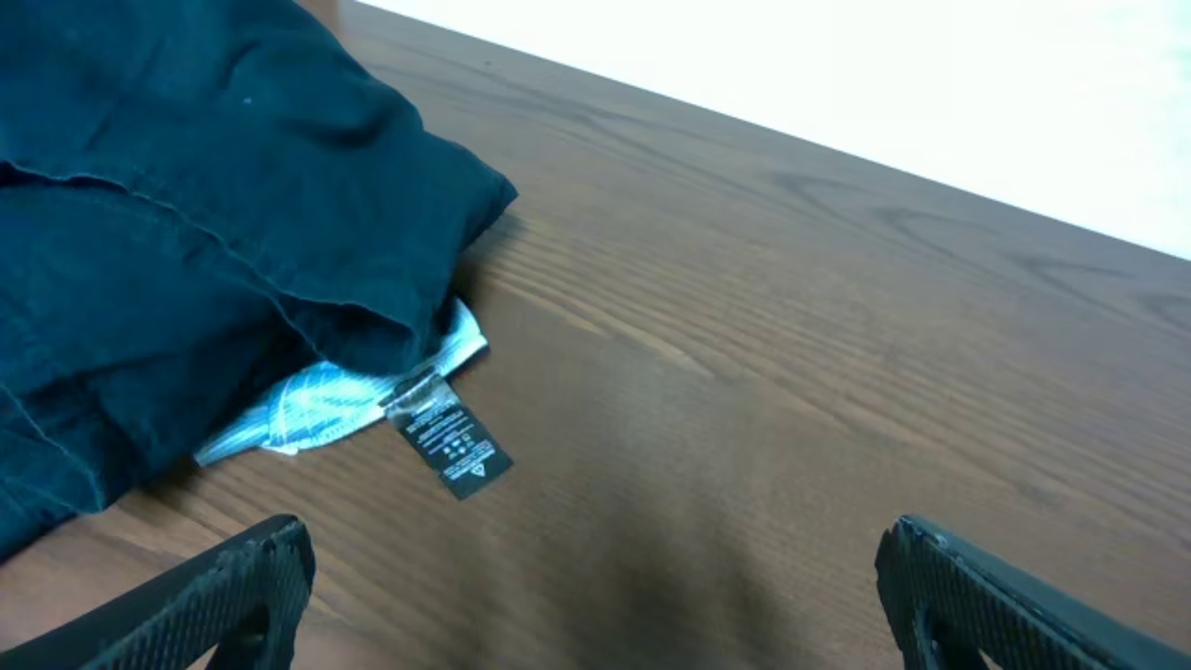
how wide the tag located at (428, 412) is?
2.8 centimeters
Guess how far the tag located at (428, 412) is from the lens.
27.6 centimeters
